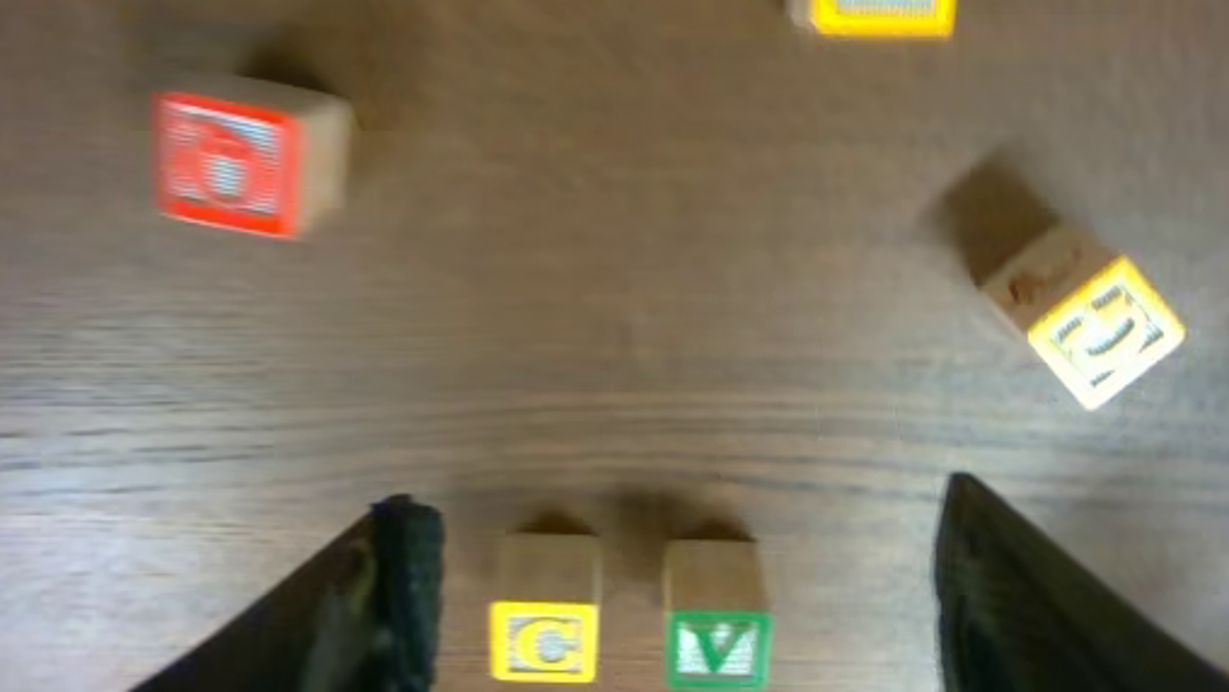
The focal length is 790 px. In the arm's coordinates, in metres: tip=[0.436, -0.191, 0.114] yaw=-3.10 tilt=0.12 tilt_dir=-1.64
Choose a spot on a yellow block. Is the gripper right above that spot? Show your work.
Yellow block: at (545, 635)
Spot straight below the gripper: (652, 232)
Gap right in the picture ≈ -0.030 m
Gap up in the picture ≈ -0.110 m
Picture right, in the arm's axes = (cos(yaw), sin(yaw)) = (cos(-3.10), sin(-3.10)) = (-0.999, -0.042)
Picture up, in the arm's axes = (-sin(yaw), cos(yaw)) = (0.042, -0.999)
Move = gap right × picture right + gap up × picture up = -0.030 × (-0.999, -0.042) + (-0.110) × (0.042, -0.999) = (0.025, 0.111) m
New position = tip + move = (0.436, -0.191) + (0.025, 0.111) = (0.461, -0.080) m
Distance to move = √(0.025² + 0.111²) = 0.114 m
Lined up (within 0.02 m)? 0.114 ≥ 0.02, so no
